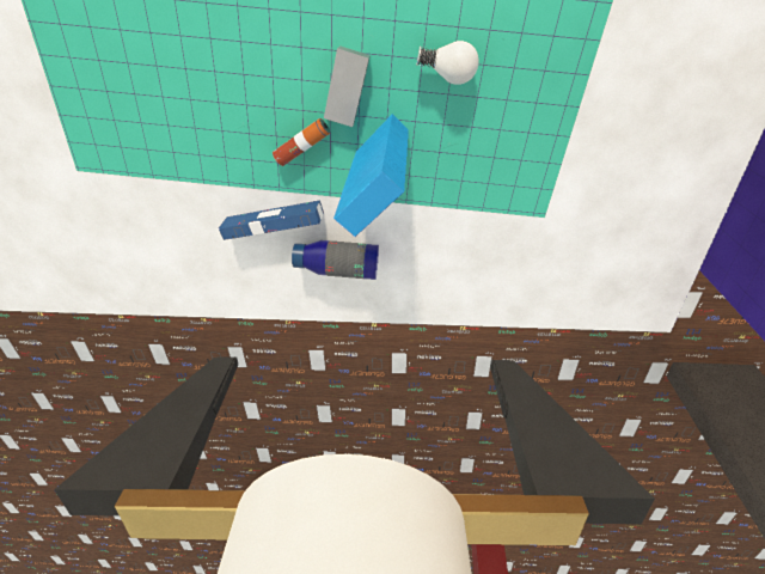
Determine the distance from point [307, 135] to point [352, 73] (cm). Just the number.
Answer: 8
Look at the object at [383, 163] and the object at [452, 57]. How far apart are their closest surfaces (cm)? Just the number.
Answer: 5
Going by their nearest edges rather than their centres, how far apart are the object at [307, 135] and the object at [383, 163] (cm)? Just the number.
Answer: 3
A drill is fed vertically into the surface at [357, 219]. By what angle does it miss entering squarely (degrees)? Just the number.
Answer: 0
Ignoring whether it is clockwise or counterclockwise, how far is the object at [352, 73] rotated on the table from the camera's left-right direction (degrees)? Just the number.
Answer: 75
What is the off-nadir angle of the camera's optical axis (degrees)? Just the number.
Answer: 35
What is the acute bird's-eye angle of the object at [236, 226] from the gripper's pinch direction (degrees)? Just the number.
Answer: 12
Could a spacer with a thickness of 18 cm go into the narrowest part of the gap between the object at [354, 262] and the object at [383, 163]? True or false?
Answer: false
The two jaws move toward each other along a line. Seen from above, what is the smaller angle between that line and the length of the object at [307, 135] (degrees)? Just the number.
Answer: 34
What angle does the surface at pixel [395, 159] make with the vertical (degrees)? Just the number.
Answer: 0
